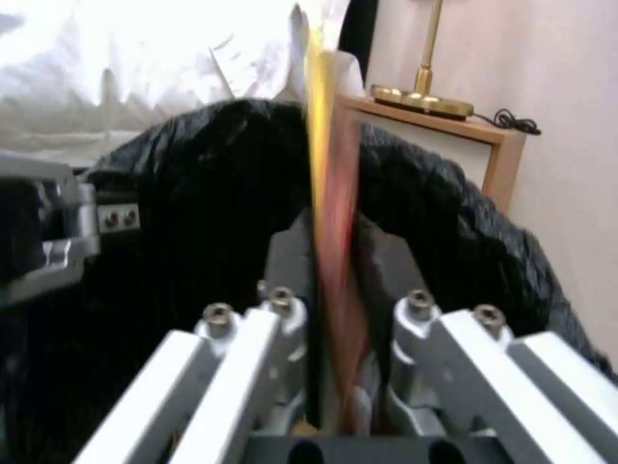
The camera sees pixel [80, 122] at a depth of 42.2 cm.
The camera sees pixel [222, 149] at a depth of 21.0 cm.
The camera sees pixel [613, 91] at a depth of 70.5 cm.
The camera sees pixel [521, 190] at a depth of 83.5 cm.
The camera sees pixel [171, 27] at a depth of 50.0 cm.
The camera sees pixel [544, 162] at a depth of 79.7 cm.
